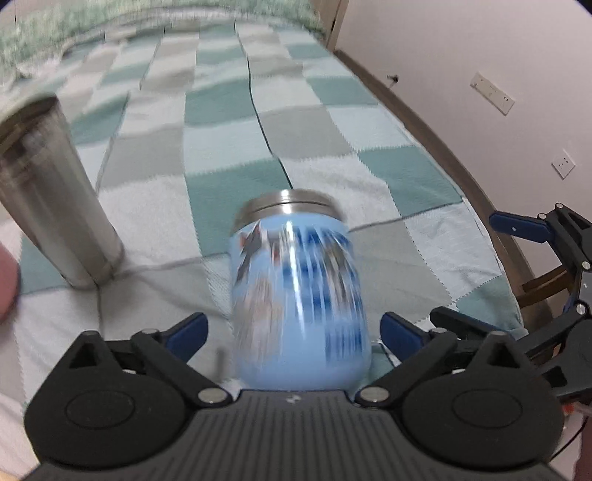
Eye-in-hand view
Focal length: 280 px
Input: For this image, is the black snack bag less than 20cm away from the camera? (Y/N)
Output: No black snack bag in view, so I can't say.
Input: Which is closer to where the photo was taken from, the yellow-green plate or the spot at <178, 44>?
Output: This photo doesn't show any yellow-green plate.
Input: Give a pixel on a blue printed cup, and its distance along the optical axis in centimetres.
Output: <296, 296>, 12cm
